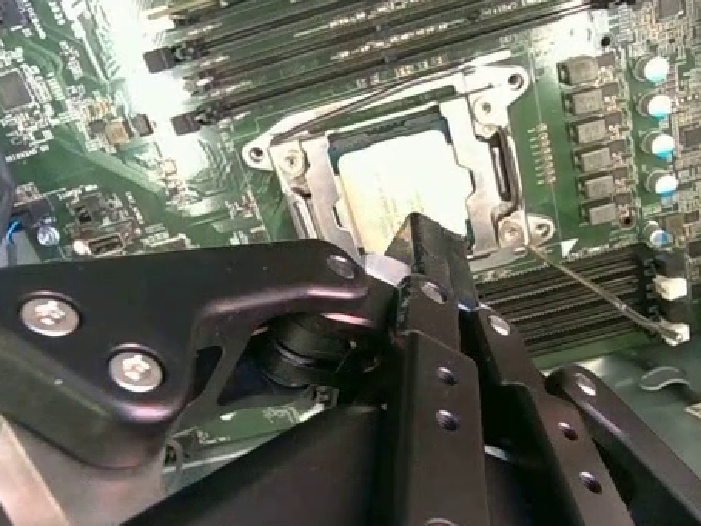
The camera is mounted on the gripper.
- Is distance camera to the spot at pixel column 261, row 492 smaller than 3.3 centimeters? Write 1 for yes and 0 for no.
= 0
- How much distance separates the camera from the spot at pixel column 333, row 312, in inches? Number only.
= 4.2
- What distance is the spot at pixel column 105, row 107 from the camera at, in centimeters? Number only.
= 22.1
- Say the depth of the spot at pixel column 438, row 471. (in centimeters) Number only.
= 7.1
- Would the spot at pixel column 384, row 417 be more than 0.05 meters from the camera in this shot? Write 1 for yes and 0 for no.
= 1
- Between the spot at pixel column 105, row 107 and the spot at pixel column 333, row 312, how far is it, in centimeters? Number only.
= 15.4
